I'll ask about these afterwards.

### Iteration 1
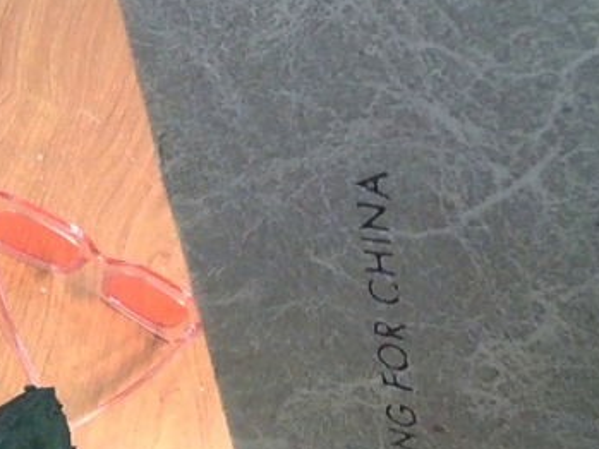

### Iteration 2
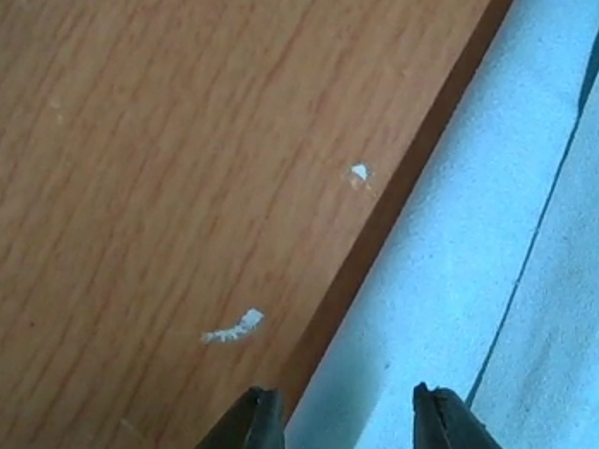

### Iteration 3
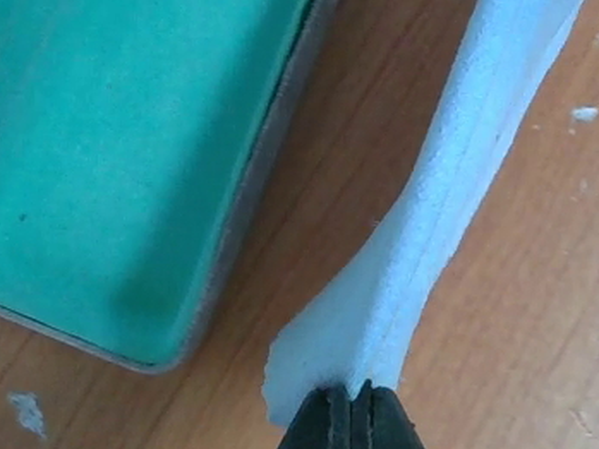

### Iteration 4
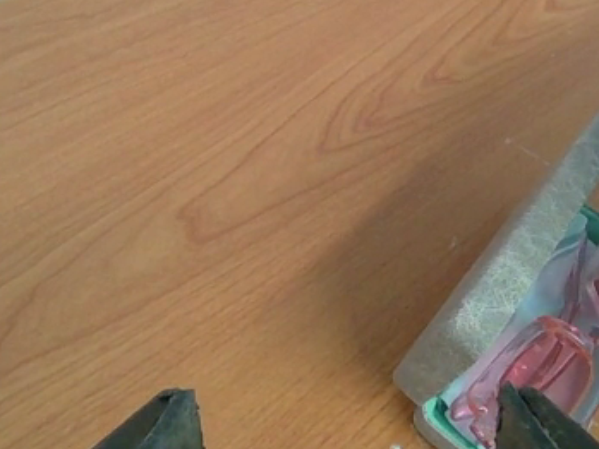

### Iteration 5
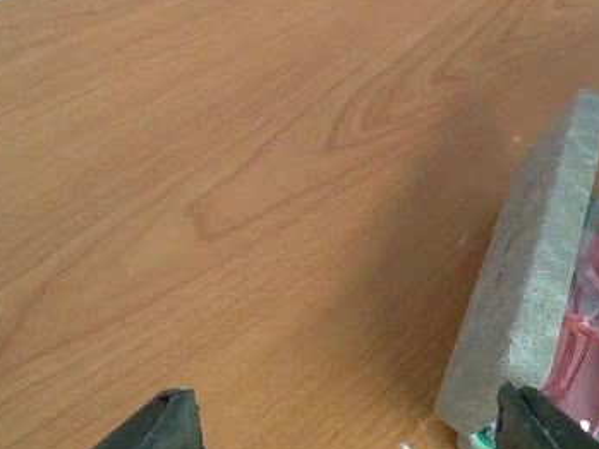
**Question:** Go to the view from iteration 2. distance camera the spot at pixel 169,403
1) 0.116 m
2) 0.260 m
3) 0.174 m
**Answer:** 1

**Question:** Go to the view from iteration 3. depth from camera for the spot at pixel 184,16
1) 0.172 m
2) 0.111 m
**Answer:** 1

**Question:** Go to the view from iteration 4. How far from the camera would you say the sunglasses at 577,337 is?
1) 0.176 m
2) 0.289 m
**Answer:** 2

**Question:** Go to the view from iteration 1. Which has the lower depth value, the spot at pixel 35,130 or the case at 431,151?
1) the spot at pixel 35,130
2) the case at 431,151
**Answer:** 2

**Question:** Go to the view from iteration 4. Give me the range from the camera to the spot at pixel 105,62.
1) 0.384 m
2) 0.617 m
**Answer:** 1

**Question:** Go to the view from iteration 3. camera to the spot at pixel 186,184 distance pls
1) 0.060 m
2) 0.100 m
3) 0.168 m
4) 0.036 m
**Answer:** 3

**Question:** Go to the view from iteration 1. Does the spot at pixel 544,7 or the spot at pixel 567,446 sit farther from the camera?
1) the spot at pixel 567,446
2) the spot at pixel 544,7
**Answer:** 1

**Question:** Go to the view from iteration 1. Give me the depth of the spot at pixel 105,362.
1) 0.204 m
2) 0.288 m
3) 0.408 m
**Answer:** 3

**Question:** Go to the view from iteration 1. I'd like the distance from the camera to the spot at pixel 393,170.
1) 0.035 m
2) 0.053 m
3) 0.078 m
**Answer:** 3

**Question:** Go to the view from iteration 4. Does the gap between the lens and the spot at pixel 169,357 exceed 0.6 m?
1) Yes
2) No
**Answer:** 2

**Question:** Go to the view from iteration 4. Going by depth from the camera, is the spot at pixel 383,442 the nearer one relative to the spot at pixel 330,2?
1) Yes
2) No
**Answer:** 1

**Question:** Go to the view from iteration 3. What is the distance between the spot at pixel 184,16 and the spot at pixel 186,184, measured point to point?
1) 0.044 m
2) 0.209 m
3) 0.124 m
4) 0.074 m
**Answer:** 1

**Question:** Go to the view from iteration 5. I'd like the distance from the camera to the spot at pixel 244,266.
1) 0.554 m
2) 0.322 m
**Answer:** 2

